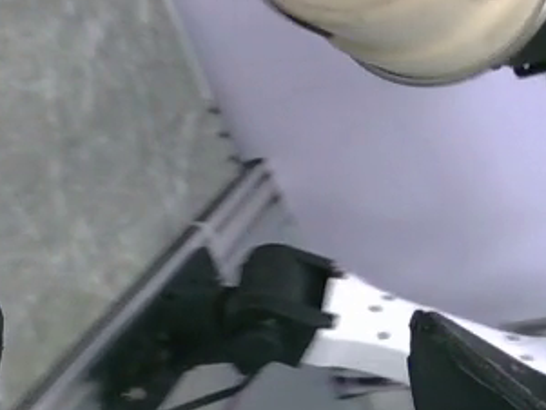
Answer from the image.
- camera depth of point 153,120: 65.7 cm
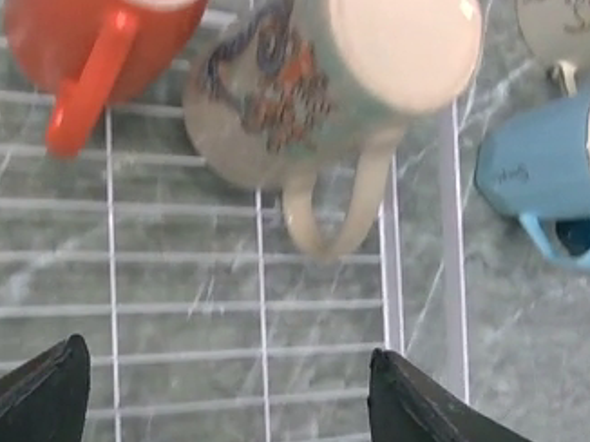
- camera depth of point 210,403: 41.8 cm
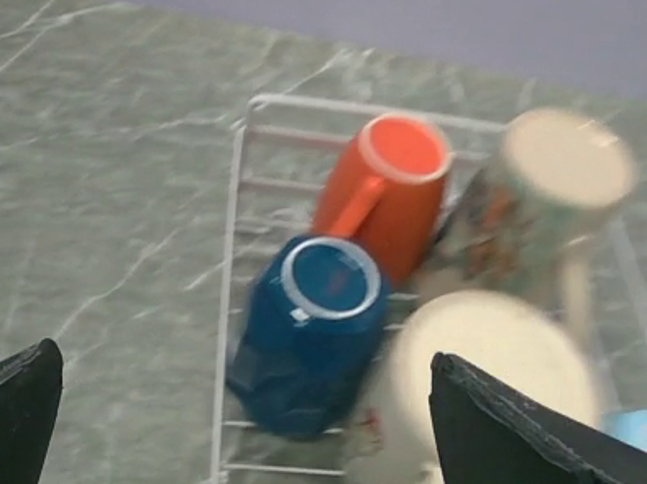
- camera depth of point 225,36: 66.8 cm
